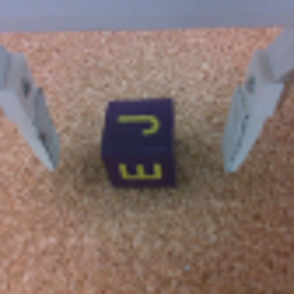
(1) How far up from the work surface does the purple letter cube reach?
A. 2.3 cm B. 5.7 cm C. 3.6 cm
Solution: C.
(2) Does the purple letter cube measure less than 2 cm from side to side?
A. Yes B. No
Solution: B.
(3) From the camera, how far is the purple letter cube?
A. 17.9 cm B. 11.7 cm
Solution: A.
